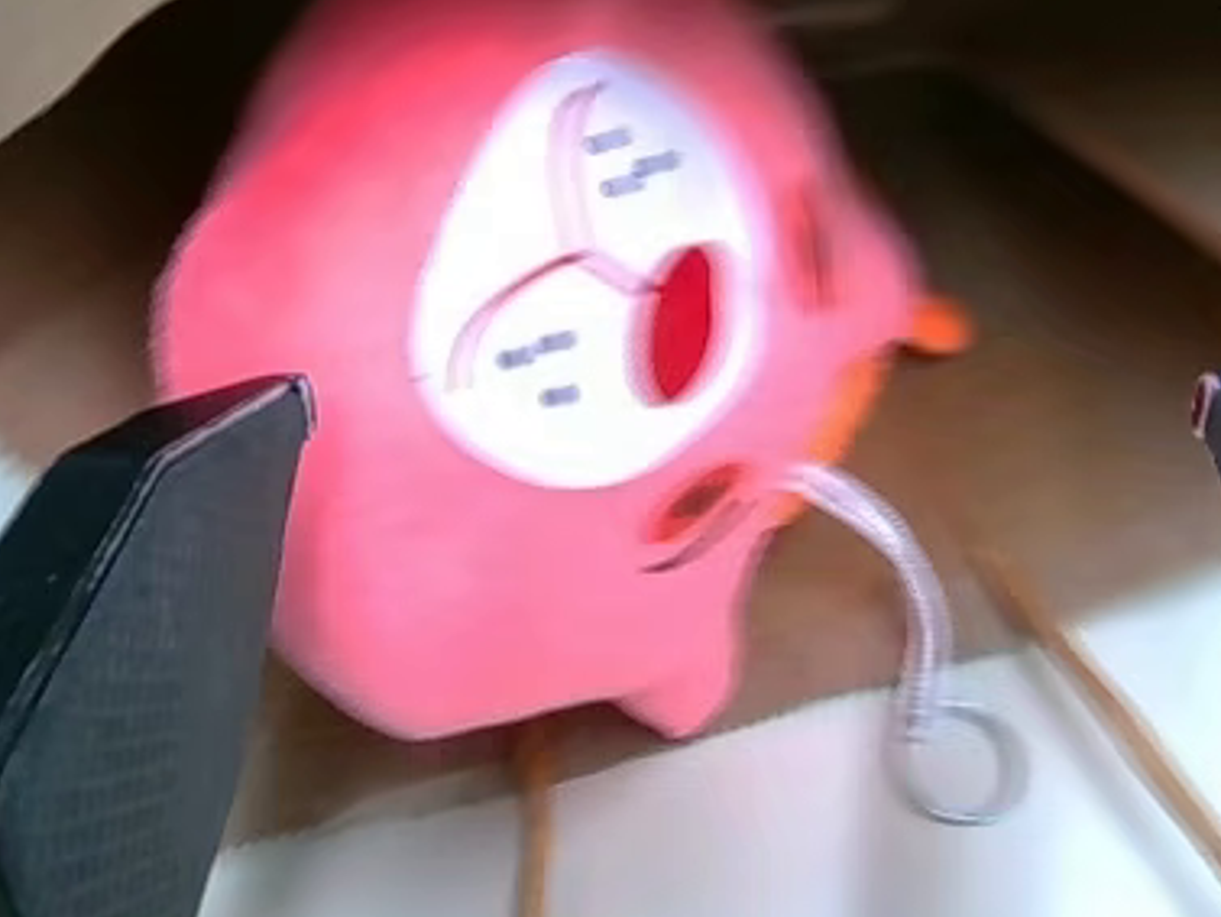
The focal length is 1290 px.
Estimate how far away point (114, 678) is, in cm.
6.6
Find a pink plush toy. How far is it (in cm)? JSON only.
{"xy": [532, 315], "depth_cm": 12.9}
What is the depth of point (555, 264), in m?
0.13
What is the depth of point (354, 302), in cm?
12.0
